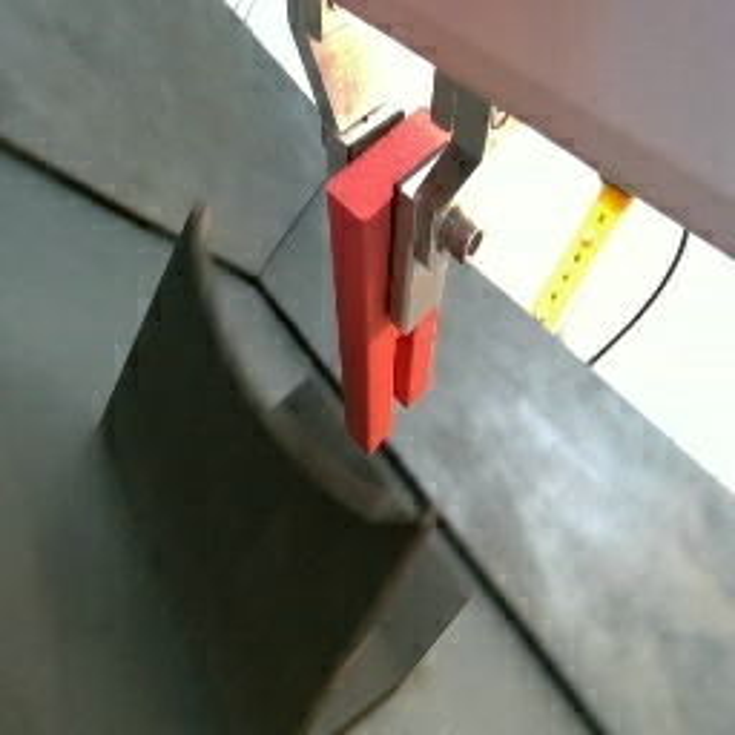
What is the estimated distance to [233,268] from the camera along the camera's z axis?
0.443 metres

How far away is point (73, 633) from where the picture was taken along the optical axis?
114 millimetres

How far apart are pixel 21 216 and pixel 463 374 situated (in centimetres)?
32.7

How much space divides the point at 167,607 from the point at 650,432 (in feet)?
1.262

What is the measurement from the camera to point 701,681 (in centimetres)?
27.4

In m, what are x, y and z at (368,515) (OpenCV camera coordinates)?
(0.002, 0.026, 0.107)

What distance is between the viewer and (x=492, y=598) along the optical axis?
1.001 feet

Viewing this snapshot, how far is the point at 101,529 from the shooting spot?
141mm

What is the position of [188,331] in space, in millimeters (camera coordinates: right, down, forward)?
(-58, -10, 152)

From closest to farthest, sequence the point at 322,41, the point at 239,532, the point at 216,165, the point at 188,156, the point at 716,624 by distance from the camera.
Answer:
the point at 322,41, the point at 239,532, the point at 716,624, the point at 188,156, the point at 216,165

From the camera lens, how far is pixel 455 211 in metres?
0.104

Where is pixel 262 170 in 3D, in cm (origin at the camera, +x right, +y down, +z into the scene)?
(-10.2, -15.9, 47.7)

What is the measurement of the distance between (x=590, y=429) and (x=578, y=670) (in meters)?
0.152

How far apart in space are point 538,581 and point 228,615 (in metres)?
0.245

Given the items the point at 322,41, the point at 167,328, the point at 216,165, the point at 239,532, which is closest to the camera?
the point at 322,41

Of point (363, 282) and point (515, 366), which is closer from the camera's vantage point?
point (363, 282)

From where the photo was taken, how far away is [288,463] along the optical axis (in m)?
0.122

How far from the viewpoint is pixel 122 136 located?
13.74 inches

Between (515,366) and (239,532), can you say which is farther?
(515,366)

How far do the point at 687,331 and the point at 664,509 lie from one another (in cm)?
22.9

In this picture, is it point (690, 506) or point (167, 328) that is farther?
point (690, 506)

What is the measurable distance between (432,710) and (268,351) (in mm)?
238

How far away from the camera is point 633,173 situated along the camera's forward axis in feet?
0.206
